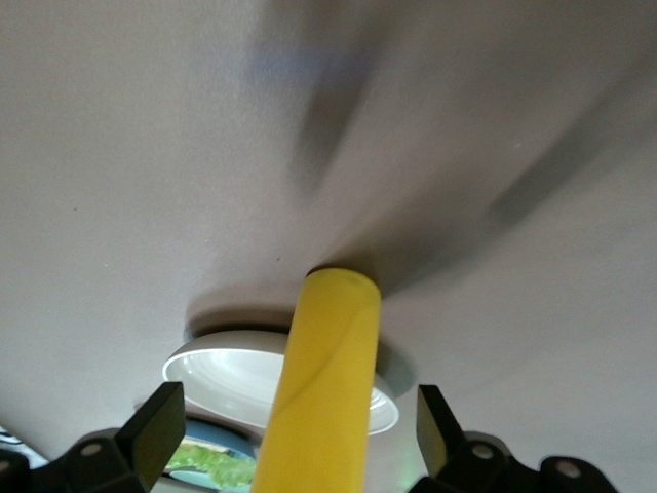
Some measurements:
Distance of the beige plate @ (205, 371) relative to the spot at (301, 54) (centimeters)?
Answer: about 30.4 centimeters
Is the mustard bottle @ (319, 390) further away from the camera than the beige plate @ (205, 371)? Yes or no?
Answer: no
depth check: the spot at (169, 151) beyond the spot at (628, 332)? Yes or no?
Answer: no
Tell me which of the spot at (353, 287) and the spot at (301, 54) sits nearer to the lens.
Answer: the spot at (301, 54)
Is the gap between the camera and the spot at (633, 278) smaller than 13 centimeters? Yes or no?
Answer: no
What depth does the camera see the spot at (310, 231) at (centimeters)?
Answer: about 20.0 centimeters
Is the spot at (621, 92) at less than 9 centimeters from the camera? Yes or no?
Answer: no
